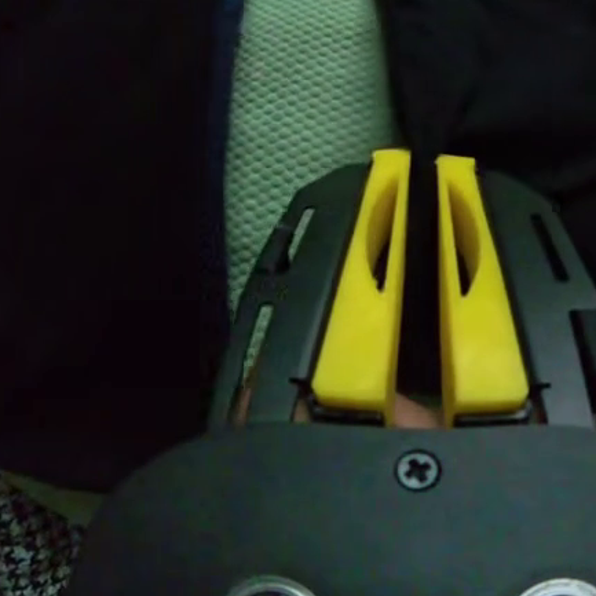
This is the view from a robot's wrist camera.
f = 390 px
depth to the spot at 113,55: 20.6 cm
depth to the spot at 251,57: 27.3 cm
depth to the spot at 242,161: 27.2 cm
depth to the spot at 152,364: 24.3 cm
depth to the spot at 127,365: 24.0 cm
